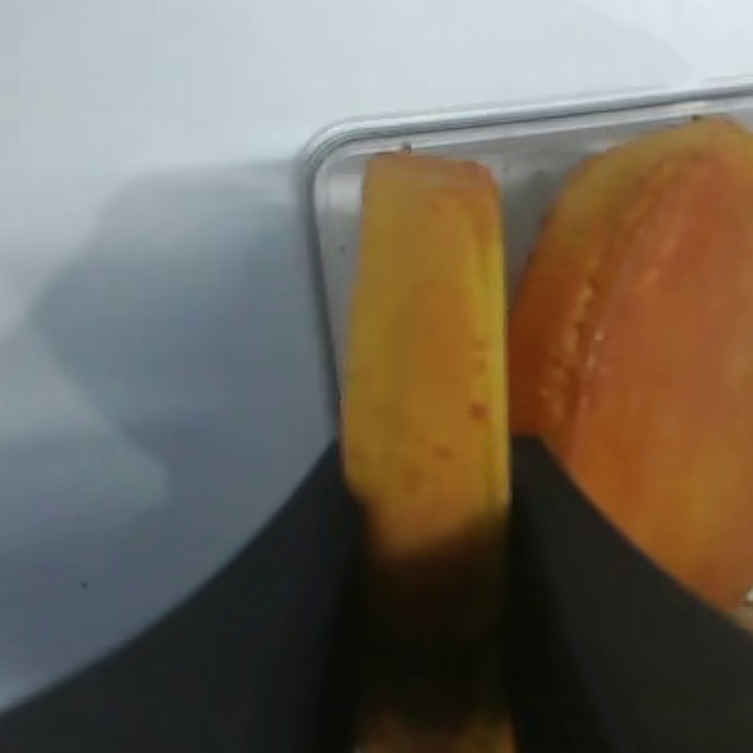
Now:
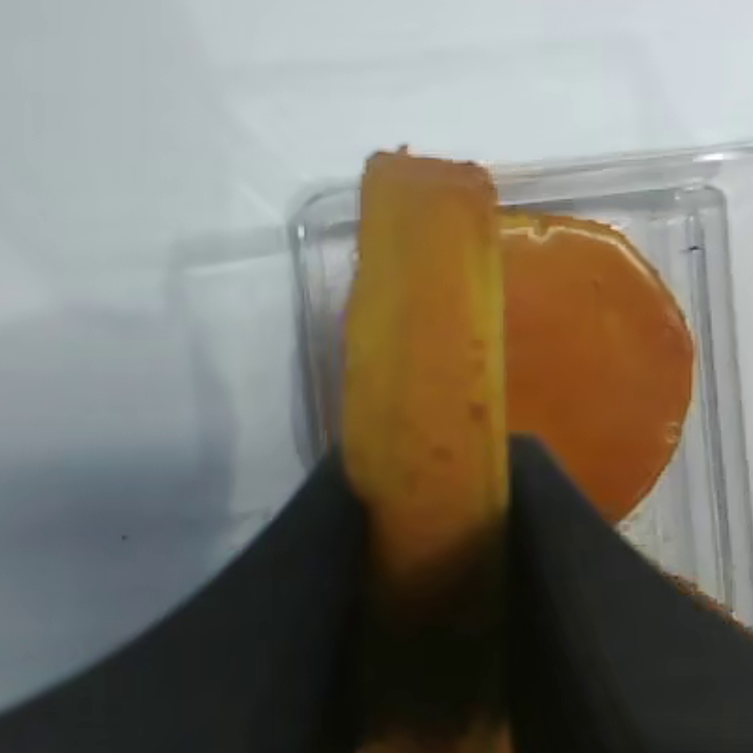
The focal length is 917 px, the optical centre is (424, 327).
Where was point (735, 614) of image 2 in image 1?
out of view
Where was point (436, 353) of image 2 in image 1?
moved
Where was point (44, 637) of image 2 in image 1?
out of view
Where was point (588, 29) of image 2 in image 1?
out of view
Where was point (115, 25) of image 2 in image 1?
out of view
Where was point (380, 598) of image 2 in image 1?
on the gripper
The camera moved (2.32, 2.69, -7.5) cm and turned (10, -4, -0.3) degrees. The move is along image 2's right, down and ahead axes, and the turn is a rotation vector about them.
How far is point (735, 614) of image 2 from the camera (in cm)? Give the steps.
Match in image 1: out of view, so can't triangulate
Depth by eye ≈ 27.8 cm
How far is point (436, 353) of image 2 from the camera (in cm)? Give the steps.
Match in image 1: it moved, so can't triangulate
Depth by eye ≈ 10.3 cm
